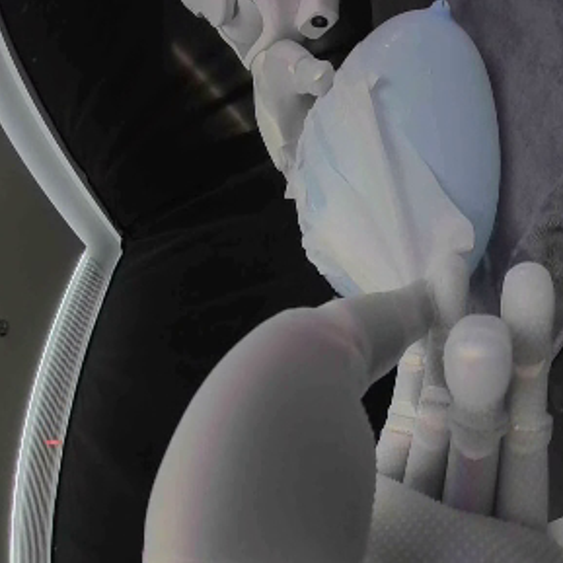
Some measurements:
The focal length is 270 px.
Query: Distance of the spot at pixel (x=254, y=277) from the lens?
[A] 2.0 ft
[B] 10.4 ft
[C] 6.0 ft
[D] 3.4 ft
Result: [D] 3.4 ft
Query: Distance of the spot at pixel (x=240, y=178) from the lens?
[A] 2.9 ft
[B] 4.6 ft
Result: [B] 4.6 ft
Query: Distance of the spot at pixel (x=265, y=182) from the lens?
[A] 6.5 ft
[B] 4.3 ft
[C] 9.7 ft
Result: [B] 4.3 ft
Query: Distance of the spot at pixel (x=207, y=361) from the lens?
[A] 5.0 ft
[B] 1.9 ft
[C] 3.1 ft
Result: [C] 3.1 ft
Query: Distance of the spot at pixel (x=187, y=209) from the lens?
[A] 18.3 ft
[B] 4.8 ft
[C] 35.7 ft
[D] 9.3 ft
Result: [B] 4.8 ft
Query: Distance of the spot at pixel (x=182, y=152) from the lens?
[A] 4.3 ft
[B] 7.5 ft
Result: [A] 4.3 ft
